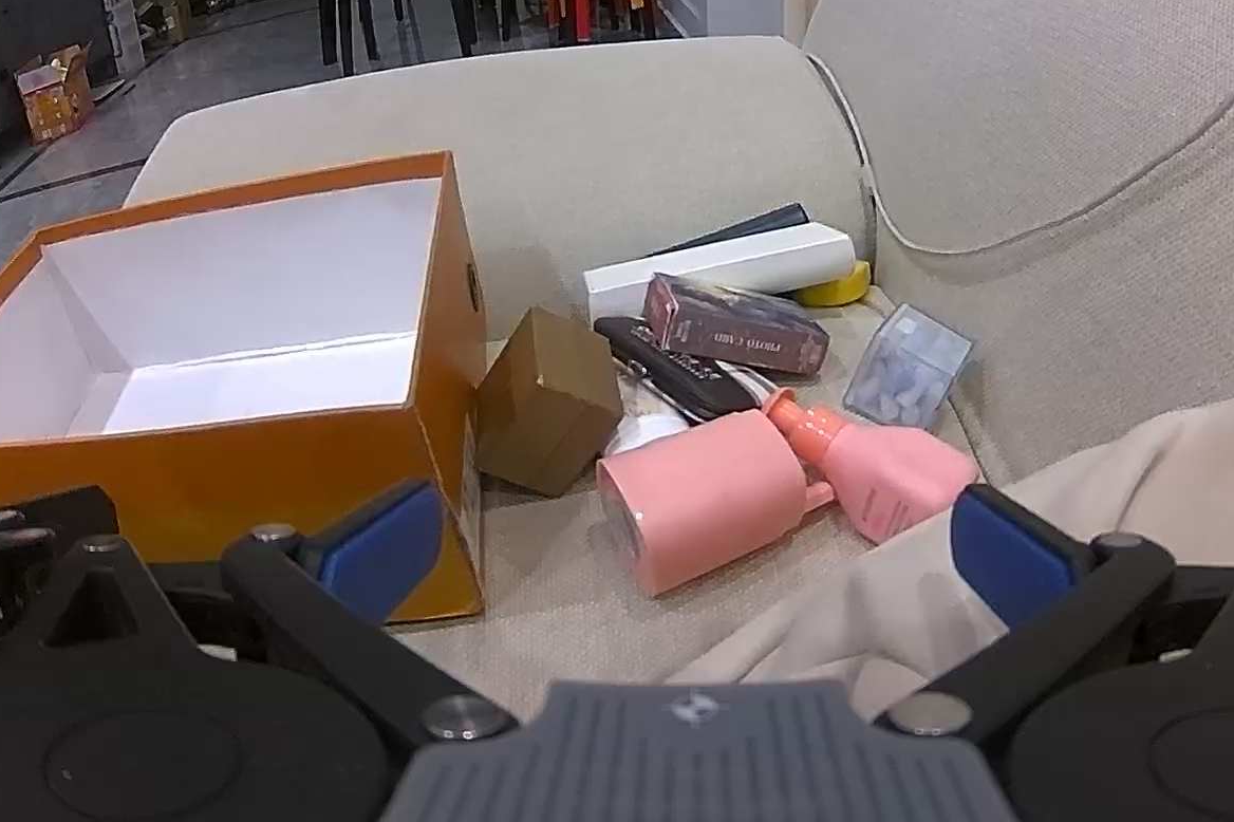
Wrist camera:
Input: Starting from the centre of the picture, which direction leads away from the orange-rimmed white box seen at x=239, y=357, left or right?
Output: right
Input: After mirroring the image top-to-bottom, is the orange-rimmed white box seen at x=239, y=357 on the right or left side?
Output: left
